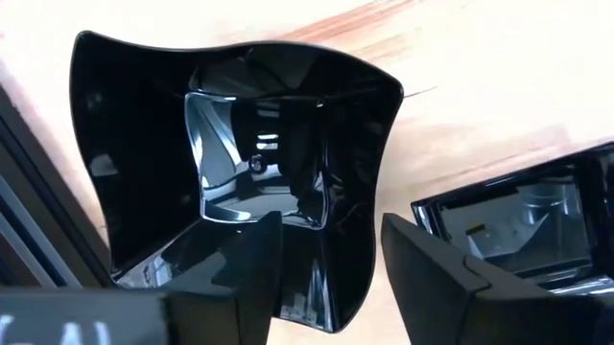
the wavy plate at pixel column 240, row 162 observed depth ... 11.5 centimetres
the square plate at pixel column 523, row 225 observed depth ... 11.3 centimetres
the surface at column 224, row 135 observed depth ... 11.2 centimetres
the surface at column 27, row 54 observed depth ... 12.0 centimetres
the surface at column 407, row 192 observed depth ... 11.6 centimetres
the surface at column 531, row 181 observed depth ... 10.7 centimetres
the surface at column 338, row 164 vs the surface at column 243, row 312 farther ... The surface at column 338, row 164
